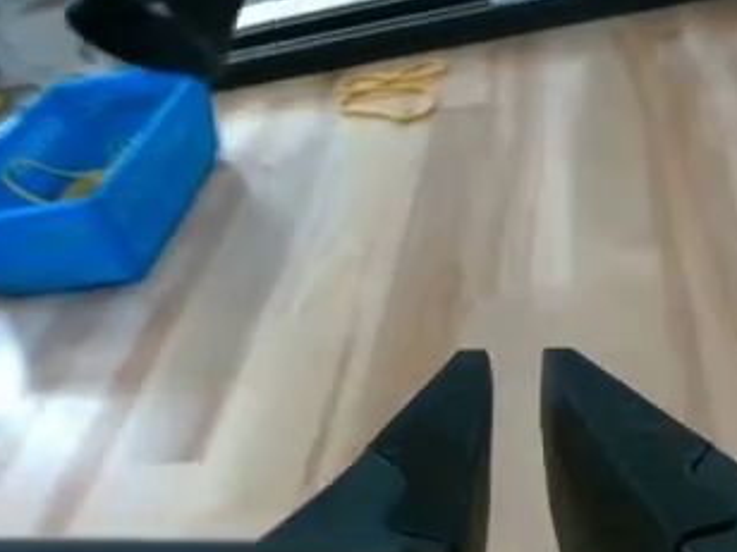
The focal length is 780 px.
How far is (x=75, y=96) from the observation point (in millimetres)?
497

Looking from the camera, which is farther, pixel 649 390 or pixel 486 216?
pixel 486 216

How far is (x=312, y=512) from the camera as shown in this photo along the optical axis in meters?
0.06

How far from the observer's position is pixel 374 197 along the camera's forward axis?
39.7cm

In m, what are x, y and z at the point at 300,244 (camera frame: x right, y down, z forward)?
(-0.032, -0.015, 0.382)

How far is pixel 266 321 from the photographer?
343mm

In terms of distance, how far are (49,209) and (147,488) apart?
0.15 meters

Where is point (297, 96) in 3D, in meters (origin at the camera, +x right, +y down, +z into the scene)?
(-0.046, -0.121, 0.527)

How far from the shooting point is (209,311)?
14.24 inches

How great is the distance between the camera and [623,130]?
1.229 ft

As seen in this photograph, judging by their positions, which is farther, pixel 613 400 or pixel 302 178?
pixel 302 178

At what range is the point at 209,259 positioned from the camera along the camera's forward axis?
39.7cm

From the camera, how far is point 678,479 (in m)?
0.07

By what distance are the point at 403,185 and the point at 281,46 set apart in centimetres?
21.3

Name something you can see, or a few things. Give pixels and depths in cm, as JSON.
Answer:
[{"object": "blue basket", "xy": [68, 175], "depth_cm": 48.9}]

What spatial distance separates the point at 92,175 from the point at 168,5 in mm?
355

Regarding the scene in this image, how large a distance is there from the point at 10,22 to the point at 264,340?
4897 mm

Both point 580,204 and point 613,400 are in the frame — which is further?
point 580,204
